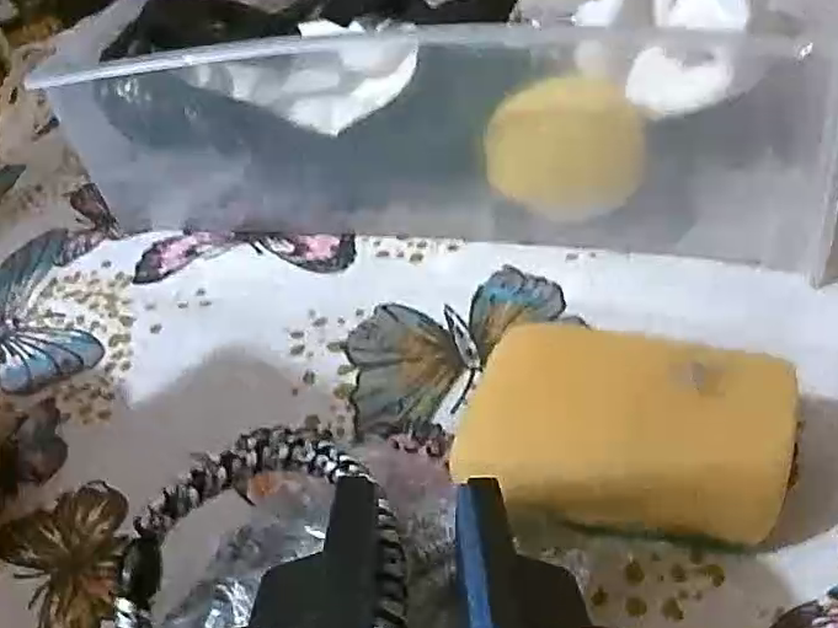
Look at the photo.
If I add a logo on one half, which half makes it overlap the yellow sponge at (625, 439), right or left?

Right

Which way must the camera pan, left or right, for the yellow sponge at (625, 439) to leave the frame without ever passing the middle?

Left

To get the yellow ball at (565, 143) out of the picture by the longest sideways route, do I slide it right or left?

Left

